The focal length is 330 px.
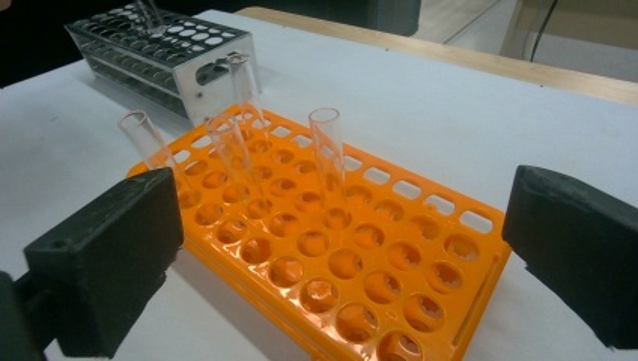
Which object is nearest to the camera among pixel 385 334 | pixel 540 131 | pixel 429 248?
pixel 385 334

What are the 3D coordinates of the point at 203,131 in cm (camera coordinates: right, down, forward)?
(-9.5, -4.0, 27.0)

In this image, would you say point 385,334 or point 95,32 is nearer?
point 385,334

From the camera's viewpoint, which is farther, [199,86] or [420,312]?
[199,86]

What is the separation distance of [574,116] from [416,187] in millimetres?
225

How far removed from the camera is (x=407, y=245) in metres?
0.183

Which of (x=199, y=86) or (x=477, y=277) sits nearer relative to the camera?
(x=477, y=277)

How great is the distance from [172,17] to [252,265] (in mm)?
372

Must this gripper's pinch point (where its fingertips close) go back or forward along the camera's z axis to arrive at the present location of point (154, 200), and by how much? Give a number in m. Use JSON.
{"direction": "back", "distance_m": 0.039}

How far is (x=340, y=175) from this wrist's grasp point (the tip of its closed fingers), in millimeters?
66

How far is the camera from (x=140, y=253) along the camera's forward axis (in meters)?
0.068

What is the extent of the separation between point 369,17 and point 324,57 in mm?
1257

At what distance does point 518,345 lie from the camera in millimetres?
188

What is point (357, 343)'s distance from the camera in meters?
0.146

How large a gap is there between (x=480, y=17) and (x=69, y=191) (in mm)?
2863

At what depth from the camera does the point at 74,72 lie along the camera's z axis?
0.478m

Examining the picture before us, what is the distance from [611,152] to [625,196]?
0.057m

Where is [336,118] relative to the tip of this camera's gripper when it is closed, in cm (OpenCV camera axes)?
(-0.1, -3.6, 4.1)

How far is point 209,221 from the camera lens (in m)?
0.209

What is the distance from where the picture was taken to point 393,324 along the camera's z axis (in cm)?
15.0

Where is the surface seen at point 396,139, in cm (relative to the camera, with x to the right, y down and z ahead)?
(7.7, -4.1, 32.4)

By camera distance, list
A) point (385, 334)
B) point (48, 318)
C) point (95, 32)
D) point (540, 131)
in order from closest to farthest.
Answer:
point (48, 318)
point (385, 334)
point (540, 131)
point (95, 32)

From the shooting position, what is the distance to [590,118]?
0.326 meters

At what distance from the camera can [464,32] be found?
2260 millimetres

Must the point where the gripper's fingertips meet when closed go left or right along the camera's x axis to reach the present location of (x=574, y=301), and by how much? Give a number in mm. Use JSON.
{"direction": "right", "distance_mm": 46}

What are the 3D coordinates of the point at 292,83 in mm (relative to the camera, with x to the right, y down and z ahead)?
(-33, -124, 418)
